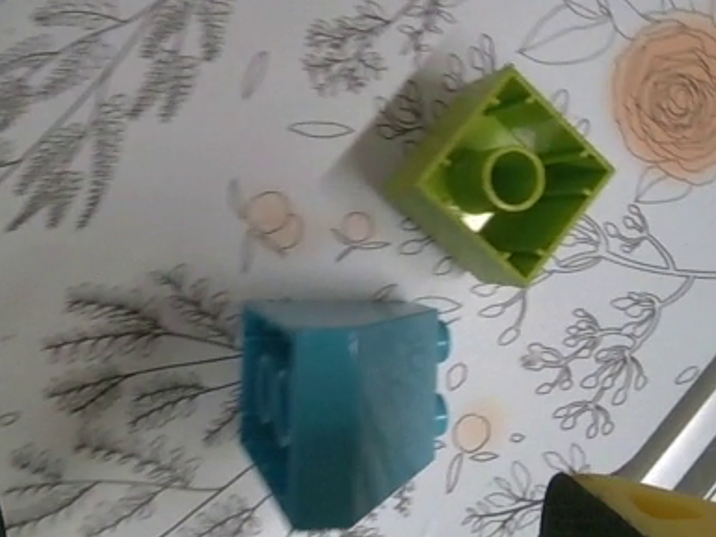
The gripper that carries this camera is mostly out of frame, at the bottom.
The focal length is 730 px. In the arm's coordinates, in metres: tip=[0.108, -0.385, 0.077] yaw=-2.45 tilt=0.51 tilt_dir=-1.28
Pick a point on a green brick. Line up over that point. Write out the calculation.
Green brick: pixel (503, 171)
Going straight down, the gripper lands at: (206, 413)
Offset right in the picture ≈ 0.061 m
Offset up in the picture ≈ 0.051 m
Picture right, in the arm's axes = (cos(yaw), sin(yaw)) = (cos(-2.45), sin(-2.45)) = (-0.770, -0.638)
Picture up, in the arm's axes = (-sin(yaw), cos(yaw)) = (0.638, -0.770)
Move = offset right × picture right + offset up × picture up = 0.061 × (-0.770, -0.638) + 0.051 × (0.638, -0.770) = (-0.014, -0.078) m
Goal = tip + move = (0.108, -0.385) + (-0.014, -0.078) = (0.094, -0.463) m
Distance to move = √((-0.014)² + (-0.078)²) = 0.079 m
Lined up to begin with (within 0.02 m)? 0.079 ≥ 0.02, so no
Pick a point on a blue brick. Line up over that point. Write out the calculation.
Blue brick: pixel (341, 413)
Going straight down, the gripper lands at: (206, 413)
Offset right in the picture ≈ 0.014 m
Offset up in the picture ≈ 0.009 m
Picture right, in the arm's axes = (cos(yaw), sin(yaw)) = (cos(-2.45), sin(-2.45)) = (-0.770, -0.638)
Picture up, in the arm's axes = (-sin(yaw), cos(yaw)) = (0.638, -0.770)
Move = offset right × picture right + offset up × picture up = 0.014 × (-0.770, -0.638) + 0.009 × (0.638, -0.770) = (-0.005, -0.016) m
Goal = tip + move = (0.108, -0.385) + (-0.005, -0.016) = (0.103, -0.401) m
Distance to move = √((-0.005)² + (-0.016)²) = 0.017 m
Lined up to begin with (within 0.02 m)? 0.017 < 0.02, so yes
